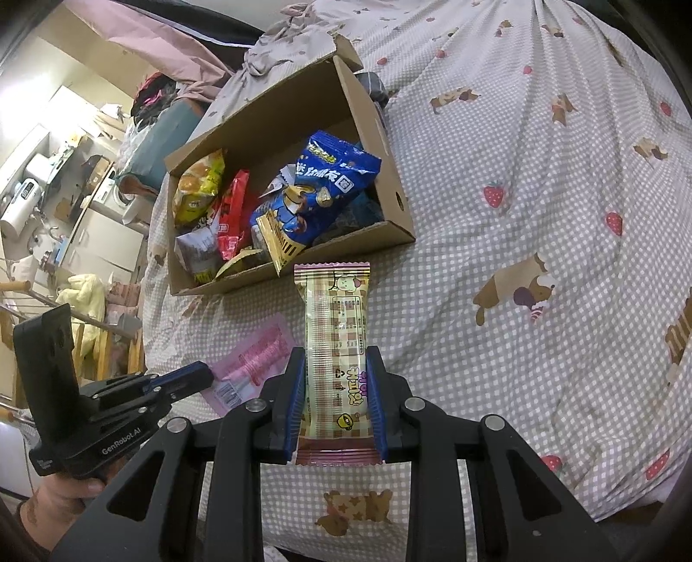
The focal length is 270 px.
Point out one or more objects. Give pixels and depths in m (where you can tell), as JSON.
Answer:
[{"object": "box", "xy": [392, 190]}, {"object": "pink packet", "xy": [255, 363], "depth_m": 0.287}, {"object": "sheet", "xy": [541, 216], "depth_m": 0.173}, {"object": "tan bar", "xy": [338, 341], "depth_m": 0.115}]

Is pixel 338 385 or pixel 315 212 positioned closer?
pixel 338 385

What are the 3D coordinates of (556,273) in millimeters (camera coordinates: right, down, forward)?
(172, -11, 155)

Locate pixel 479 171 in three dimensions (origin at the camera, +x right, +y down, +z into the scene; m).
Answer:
(0.148, -0.118, 0.225)

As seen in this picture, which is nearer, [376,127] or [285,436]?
[285,436]

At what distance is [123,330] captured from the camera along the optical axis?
1253 millimetres

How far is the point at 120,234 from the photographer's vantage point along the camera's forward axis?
2.041m

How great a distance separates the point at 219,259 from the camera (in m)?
0.303

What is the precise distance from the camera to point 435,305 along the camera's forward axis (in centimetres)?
20.9

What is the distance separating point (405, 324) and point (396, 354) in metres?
0.027

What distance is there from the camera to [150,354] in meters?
0.427

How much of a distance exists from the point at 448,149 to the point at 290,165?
17.7 cm

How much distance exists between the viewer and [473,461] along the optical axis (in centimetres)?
6.1

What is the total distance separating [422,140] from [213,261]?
295 mm

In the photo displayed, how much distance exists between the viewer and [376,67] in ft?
1.244

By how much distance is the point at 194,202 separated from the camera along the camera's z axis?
281 millimetres

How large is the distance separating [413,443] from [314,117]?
333mm
